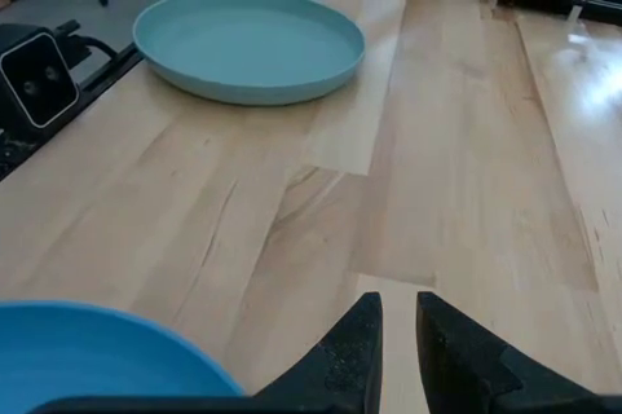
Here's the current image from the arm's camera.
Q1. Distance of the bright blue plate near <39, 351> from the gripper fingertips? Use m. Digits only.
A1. 0.14

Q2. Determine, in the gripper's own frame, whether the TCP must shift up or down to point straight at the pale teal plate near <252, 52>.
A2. up

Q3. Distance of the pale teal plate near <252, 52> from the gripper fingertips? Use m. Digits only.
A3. 0.32

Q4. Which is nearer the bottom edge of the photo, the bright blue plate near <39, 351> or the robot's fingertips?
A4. the bright blue plate near <39, 351>

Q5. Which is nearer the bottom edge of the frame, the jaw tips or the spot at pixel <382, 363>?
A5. the spot at pixel <382, 363>

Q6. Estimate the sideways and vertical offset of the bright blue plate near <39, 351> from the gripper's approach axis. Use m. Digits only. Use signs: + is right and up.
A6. -0.13, -0.04

